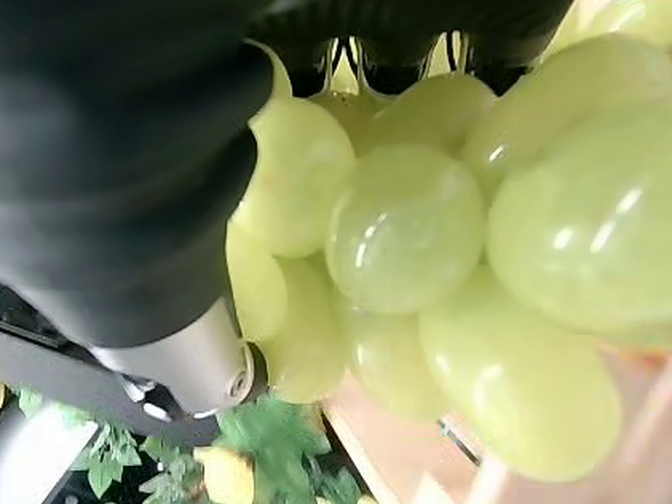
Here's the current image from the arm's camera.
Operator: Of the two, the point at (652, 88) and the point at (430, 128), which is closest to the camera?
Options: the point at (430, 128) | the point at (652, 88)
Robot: the point at (652, 88)
